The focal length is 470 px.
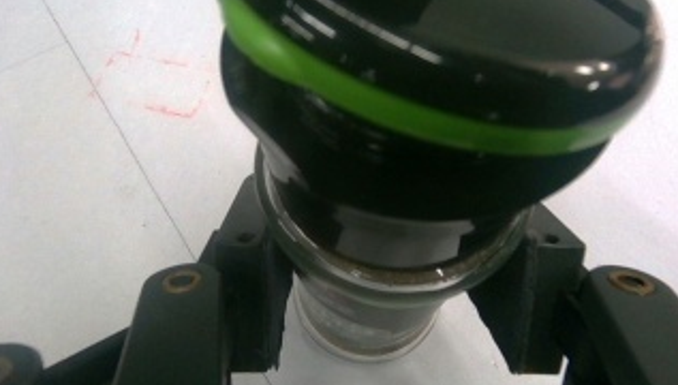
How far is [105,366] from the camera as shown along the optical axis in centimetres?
6.3

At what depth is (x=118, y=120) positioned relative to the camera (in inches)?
6.56

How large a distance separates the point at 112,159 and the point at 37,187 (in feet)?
0.08

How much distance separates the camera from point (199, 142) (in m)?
0.16

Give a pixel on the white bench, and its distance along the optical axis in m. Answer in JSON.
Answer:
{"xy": [11, 189], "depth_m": 0.154}

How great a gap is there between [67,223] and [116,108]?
0.05m

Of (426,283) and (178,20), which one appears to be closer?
(426,283)

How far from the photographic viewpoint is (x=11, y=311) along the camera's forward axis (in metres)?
0.14

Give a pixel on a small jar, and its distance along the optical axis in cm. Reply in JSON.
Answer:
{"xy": [386, 285], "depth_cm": 6.6}

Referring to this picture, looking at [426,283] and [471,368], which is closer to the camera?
[426,283]

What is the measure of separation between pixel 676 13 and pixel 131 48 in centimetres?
22.5

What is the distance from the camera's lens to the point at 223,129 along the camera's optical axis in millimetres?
165

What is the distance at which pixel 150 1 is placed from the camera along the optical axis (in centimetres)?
19.4

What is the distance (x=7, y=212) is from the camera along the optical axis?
0.493 feet

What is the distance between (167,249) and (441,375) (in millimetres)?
89

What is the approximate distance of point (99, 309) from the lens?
137mm

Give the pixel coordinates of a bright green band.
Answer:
[386,103]

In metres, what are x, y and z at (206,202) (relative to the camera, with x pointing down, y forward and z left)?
(0.003, 0.152, 0.043)

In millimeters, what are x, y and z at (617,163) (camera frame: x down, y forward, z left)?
(-10, 159, -95)

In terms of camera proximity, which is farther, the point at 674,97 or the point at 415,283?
the point at 674,97
